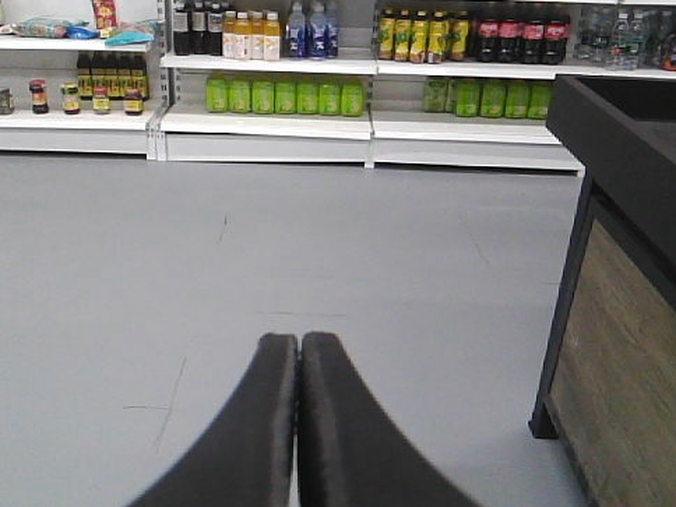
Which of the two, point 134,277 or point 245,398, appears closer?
point 245,398

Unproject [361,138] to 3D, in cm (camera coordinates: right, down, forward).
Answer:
(9.4, -48.4, 289.7)

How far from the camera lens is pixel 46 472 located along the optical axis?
4.405 ft

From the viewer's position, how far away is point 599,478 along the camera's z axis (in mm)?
1205

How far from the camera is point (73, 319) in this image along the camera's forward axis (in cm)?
181.2

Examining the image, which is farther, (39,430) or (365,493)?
(39,430)

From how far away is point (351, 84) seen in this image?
9.867ft

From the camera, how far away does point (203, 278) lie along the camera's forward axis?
2.048 m

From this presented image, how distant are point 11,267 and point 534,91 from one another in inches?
88.44

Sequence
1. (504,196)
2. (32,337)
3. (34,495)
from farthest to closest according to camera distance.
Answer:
(504,196) → (32,337) → (34,495)

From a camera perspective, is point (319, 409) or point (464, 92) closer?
point (319, 409)

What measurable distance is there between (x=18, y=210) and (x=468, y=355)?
1642mm

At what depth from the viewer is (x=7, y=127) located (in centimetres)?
282.6

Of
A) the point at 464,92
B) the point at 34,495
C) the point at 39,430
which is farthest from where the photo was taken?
the point at 464,92

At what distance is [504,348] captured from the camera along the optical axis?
182.1 cm

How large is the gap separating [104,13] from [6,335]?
5.810 ft

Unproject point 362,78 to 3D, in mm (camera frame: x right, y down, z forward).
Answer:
(106, -776, 3033)

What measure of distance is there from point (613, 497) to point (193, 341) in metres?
1.019

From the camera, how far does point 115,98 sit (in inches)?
121.69

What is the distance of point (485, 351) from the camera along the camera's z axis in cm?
180.3

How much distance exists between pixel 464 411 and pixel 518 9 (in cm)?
204.6

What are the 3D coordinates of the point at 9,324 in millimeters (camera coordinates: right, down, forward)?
(-856, 186, 1774)

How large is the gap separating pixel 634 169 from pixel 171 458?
100.3 centimetres
